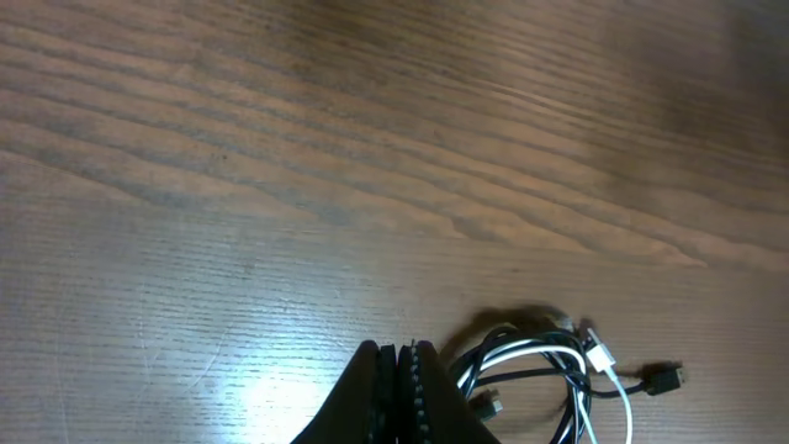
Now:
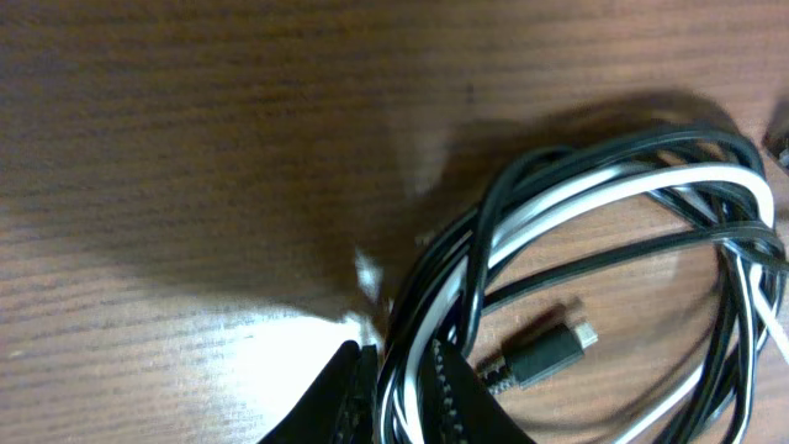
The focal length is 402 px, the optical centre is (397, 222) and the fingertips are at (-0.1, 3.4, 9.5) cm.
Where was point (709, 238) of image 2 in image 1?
[561, 373]
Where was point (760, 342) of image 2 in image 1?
[580, 430]
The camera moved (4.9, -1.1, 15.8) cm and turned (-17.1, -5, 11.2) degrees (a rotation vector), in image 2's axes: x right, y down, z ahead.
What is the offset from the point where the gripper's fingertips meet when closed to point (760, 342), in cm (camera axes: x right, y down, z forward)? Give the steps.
In image 1: (580, 430)
Lens distortion: small
Corrected for the turn = (580, 430) rotated by (17.1, 5, -11.2) degrees = (630, 262)
Shift in x = 630 - 760 = -130 px
Pixels from centre = 630 - 397 = 233 px
Depth = (focal length × move right - pixels from centre × move ahead) / shift = (402 × 4.9 - 233 × 15.8) / (-130) = (1969.8 - 3681.4) / (-130) = -1711.6 / (-130) = 13.2 cm
Right of the camera ≈ 12.1 cm
Down from the camera ≈ 4.0 cm
From the fingertips = (right, down, depth) - fingertips = (12.1, 4.0, 13.2) - (-0.1, 3.4, 9.5) = (12.2, 0.6, 3.7) cm
Is that point where the fingertips would close? no
